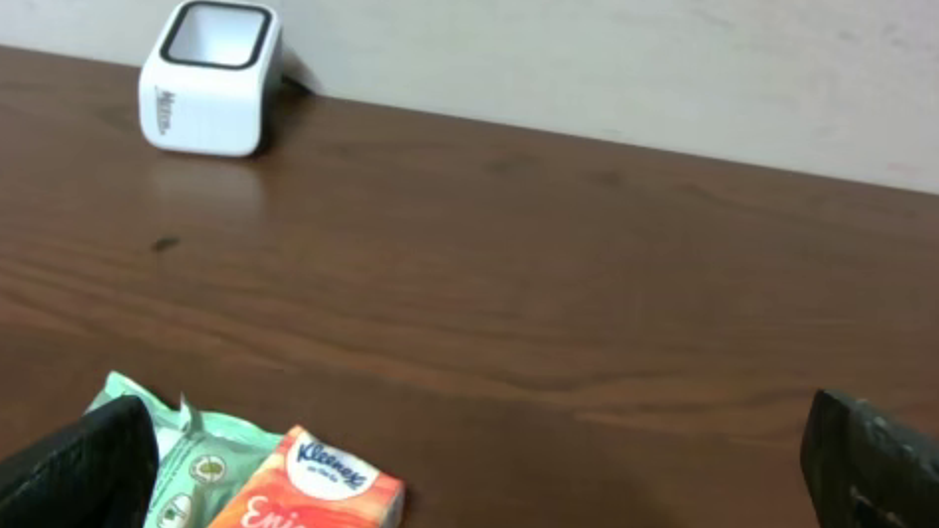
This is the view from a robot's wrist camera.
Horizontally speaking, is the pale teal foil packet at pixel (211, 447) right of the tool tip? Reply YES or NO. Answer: NO.
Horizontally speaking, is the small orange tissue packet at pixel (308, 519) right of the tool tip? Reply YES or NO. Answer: NO.
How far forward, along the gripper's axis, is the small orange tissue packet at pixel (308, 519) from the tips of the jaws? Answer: 3.2 inches.
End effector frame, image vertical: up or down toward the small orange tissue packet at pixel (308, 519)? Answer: Down.
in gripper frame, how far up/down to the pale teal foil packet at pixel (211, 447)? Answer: Down 4.2 inches.
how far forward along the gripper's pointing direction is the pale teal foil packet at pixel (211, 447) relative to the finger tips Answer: 4.3 inches.
